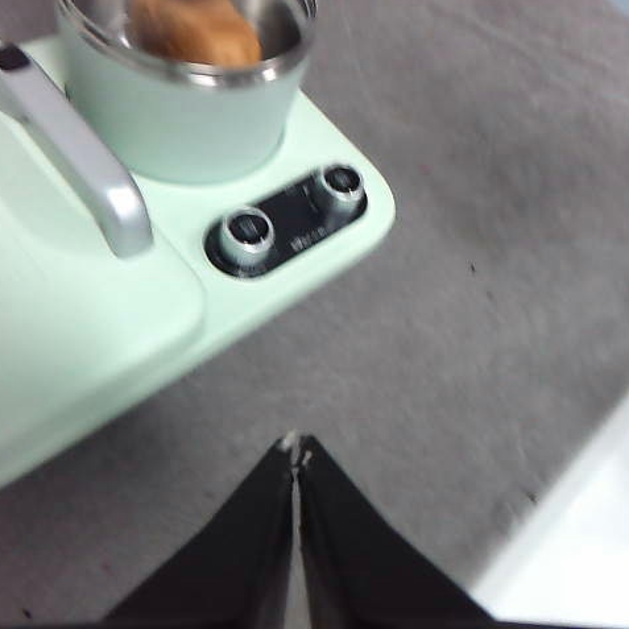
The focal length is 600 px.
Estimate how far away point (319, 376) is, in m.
0.420
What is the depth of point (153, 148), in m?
0.371
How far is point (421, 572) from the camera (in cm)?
7.5
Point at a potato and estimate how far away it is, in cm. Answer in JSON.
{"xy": [195, 29], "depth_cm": 35.5}
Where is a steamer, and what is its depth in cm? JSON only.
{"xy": [187, 108], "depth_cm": 34.2}
